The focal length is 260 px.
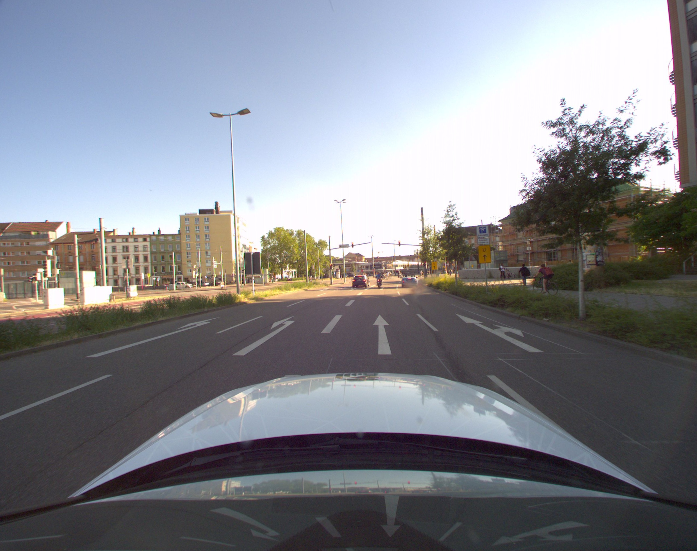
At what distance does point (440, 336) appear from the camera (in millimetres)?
6275

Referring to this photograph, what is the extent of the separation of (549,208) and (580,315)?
3.02m

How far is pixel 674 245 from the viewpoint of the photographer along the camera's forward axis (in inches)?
893

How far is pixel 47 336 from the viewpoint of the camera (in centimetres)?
643

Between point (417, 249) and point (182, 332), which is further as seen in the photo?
point (417, 249)

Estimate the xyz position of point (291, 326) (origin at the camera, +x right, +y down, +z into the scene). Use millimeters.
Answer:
(-1930, 1591, 8071)

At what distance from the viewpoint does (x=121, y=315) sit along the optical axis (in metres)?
8.89

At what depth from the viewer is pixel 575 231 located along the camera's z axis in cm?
705

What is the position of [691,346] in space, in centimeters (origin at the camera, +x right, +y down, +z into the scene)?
(554, 117, 427)

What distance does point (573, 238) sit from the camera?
700 cm

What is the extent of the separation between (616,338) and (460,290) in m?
10.6

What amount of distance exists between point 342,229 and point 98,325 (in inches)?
1577

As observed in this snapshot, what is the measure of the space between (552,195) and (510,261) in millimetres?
52332

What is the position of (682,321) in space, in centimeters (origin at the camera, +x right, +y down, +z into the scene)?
(543, 78, 430)

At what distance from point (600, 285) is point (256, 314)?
54.6ft

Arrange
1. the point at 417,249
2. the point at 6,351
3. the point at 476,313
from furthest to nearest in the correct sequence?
the point at 417,249, the point at 476,313, the point at 6,351

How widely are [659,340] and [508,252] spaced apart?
54239 mm

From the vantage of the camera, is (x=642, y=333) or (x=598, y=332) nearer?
(x=642, y=333)

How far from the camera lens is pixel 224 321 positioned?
9.39m

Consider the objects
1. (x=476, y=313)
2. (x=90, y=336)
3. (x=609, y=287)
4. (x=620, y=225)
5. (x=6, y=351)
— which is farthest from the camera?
(x=620, y=225)

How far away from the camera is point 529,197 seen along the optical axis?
24.0ft

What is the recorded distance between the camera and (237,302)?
14.6 m

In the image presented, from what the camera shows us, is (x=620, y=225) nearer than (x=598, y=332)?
No
